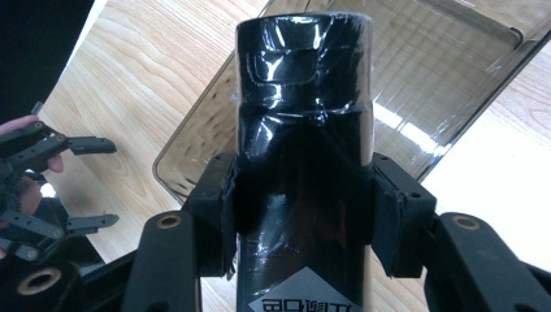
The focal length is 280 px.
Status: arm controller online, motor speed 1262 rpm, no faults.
> distance from camera to the open bin located at (441, 83)? Roughly is fine.
Somewhere near 23 cm.
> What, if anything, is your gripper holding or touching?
My gripper is holding a shiny black wrapped item.
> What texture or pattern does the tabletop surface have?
Light wood grain
> Tell me the distance between the camera and the surface at (218, 170). Roughly is fine.
Looks like 9 cm.
> distance camera the pack located at (303, 150)
Roughly is fine.
Close to 7 cm.
> If I'm looking through this camera, how far away is the surface at (243, 173)? Roughly is fine.
I'd estimate 8 cm.
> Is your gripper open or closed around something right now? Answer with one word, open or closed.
Closed
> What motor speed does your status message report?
The reported motor speed is 1262 rpm.
